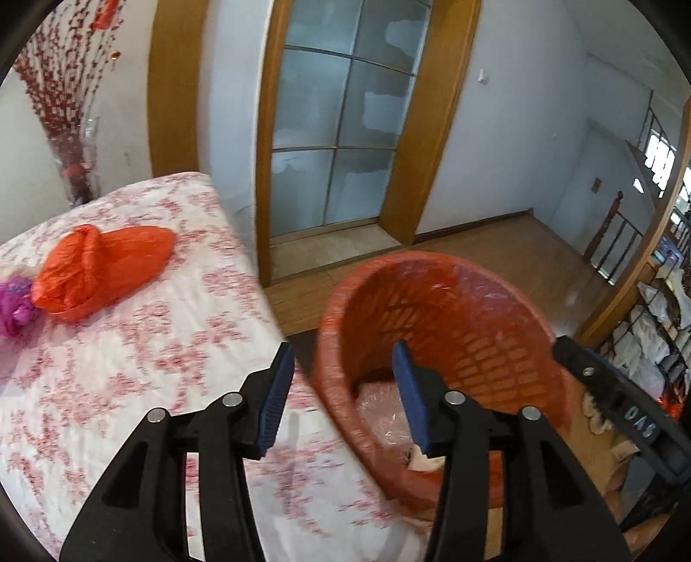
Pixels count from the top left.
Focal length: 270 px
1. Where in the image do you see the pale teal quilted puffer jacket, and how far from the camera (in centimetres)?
no pale teal quilted puffer jacket in this image
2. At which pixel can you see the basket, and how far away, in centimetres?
(453,303), 34cm
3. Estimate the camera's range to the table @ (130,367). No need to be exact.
14cm
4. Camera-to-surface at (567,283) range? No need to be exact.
193cm
